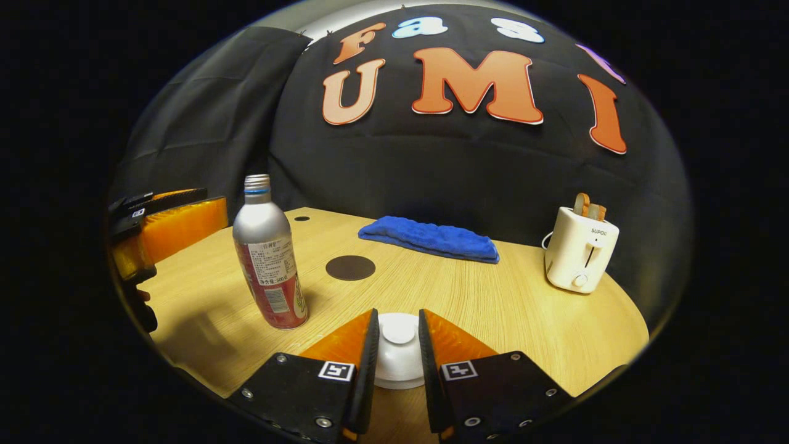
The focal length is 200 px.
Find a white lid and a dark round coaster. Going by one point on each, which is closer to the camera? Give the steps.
White lid: pixel (398, 369), depth ~ 9.5 cm
Dark round coaster: pixel (346, 267), depth ~ 36.7 cm
Depths: 9.5 < 36.7
Closer to the camera: white lid
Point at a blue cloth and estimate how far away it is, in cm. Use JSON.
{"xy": [445, 241], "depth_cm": 46.5}
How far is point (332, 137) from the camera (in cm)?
61.0
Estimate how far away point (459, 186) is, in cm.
49.8
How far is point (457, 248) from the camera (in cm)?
43.0
